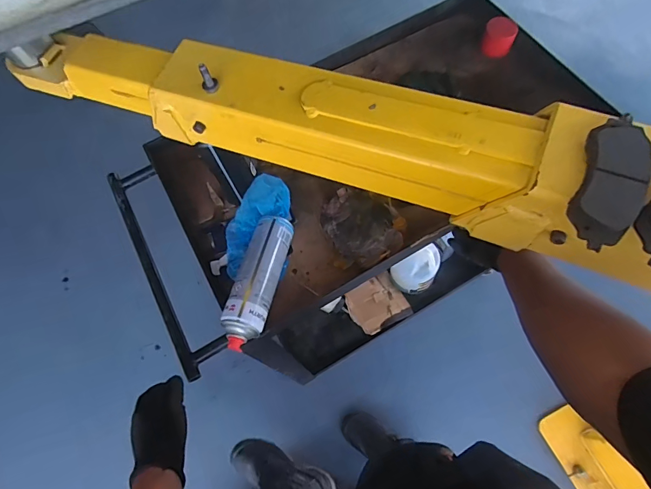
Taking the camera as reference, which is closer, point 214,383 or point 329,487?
point 329,487

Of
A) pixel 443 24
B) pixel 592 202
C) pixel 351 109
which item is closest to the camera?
pixel 592 202

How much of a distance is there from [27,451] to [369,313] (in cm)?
155.5

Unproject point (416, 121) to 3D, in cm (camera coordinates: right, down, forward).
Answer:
(8.3, -11.2, 36.1)

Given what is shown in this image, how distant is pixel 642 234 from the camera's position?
0.29 meters

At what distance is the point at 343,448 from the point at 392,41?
117.3cm

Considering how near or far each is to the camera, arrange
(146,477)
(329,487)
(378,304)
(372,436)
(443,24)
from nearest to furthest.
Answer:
(146,477), (443,24), (329,487), (372,436), (378,304)

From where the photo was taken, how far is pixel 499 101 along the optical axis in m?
0.81

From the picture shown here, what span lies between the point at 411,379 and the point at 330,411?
29.8cm

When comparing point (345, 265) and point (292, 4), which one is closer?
point (345, 265)

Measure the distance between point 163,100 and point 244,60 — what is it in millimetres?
97

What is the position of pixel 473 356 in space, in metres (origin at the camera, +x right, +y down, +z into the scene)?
(0.464, 0.351, 1.246)

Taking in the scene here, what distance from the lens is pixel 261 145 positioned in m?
0.43

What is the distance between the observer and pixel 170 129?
459 mm

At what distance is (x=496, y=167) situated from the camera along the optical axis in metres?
0.34

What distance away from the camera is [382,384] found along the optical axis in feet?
4.38

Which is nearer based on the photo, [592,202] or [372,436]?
[592,202]

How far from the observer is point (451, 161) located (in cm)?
35.0

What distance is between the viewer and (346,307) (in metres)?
1.39

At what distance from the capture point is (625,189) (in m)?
0.29

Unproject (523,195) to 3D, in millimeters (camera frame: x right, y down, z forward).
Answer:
(161, -40, 321)

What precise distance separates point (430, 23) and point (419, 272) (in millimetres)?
690

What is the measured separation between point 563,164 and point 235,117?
30.0 centimetres
